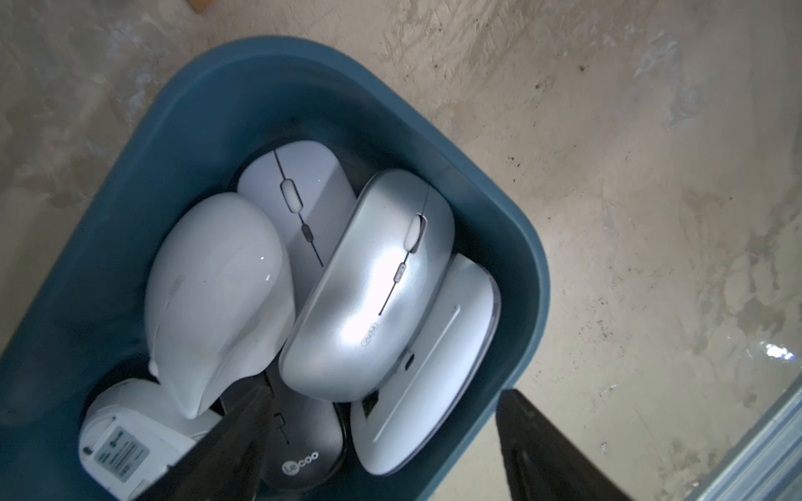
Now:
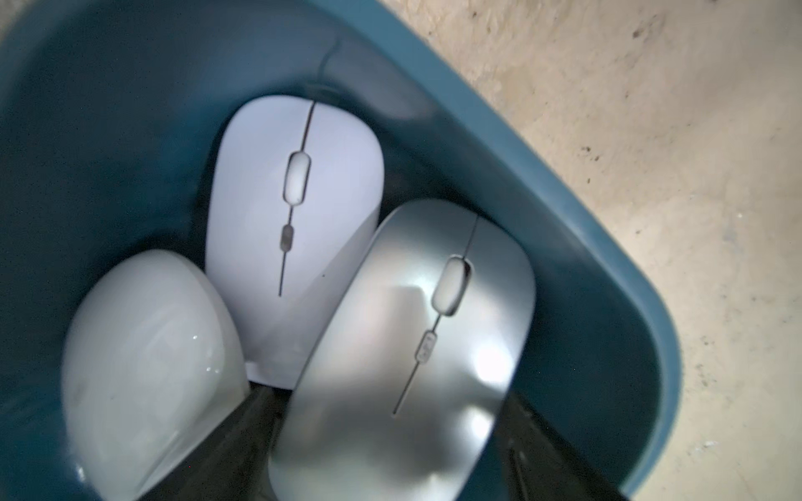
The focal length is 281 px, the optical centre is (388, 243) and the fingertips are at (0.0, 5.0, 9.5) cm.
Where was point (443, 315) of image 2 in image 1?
[410, 252]
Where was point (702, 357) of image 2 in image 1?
[601, 314]
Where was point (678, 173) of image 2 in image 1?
[571, 177]
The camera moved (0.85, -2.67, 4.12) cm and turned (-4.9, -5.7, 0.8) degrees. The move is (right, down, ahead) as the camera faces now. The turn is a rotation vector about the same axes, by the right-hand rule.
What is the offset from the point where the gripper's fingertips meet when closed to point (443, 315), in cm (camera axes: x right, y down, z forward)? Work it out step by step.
Same point in image 1: (410, 252)
Lens distortion: small
Without the rotation = (410, 252) rotated by (4.9, 5.7, -0.8) degrees = (438, 227)
Shift in y = 227 - 315 = -88 px
Pixels from centre = 227 - 243 = -16 px
Depth = (focal length * move down - pixels from centre * move ahead) / shift = (281 * (-2.67) - (-16) * 4.12) / (-88) = (-750.27 - (-65.92)) / (-88) = -684.35 / (-88) = 7.8 cm
Right of the camera = (x - centre x) * depth / focal length = (443 - 388) * 7.8 / 281 = 1.5 cm
Down from the camera = (y - centre y) * depth / focal length = (315 - 243) * 7.8 / 281 = 2.0 cm
Offset = (right, down, depth) - fingertips = (1.5, 2.0, 7.8) - (0.0, 5.0, 9.5) = (1.5, -3.0, -1.7) cm
If I closed now, would that point be between the fingertips? no
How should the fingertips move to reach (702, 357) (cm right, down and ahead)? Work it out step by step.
Same point in image 1: (601, 314)
Lens distortion: small
Without the rotation = (601, 314) rotated by (4.9, 5.7, -0.8) degrees = (645, 291)
Shift in y = 291 - 357 = -66 px
Pixels from centre = 291 - 243 = 48 px
Depth = (focal length * move down - pixels from centre * move ahead) / shift = (281 * (-2.67) - 48 * 4.12) / (-66) = (-750.27 - 197.76) / (-66) = -948.03 / (-66) = 14.4 cm
Right of the camera: about 16.2 cm
Down from the camera: about 5.5 cm
Offset = (right, down, depth) - fingertips = (16.2, 5.5, 14.4) - (0.0, 5.0, 9.5) = (16.2, 0.5, 4.9) cm
If I closed now, would that point be between the fingertips? no
